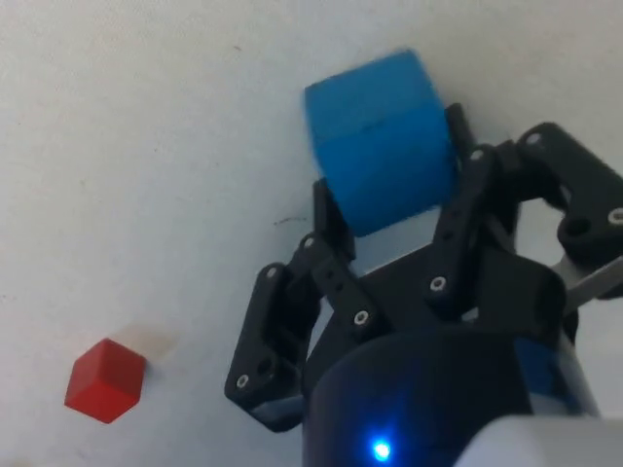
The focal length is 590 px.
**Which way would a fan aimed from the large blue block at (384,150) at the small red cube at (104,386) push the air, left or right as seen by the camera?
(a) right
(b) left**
(b) left

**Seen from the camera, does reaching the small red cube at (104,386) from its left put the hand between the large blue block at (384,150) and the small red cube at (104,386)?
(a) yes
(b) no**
(b) no

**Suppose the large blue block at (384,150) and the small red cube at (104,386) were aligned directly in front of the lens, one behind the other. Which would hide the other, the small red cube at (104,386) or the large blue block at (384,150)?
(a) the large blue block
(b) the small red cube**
(a) the large blue block

